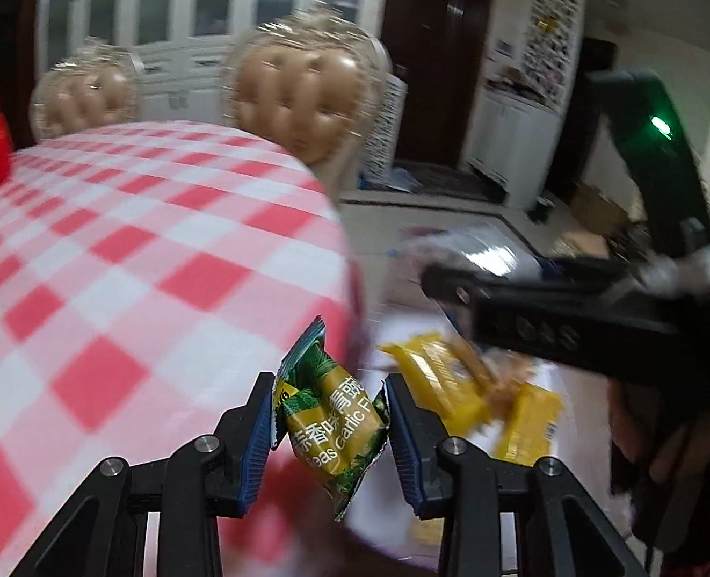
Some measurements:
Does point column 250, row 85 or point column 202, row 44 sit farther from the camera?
point column 202, row 44
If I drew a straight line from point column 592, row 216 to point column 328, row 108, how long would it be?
318.2 centimeters
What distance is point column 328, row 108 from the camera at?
79.5 centimeters
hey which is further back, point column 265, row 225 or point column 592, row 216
point column 592, row 216
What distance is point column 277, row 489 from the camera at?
12.7 centimeters
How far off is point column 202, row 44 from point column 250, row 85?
115.1 centimeters
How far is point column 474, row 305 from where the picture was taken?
10.8 centimeters
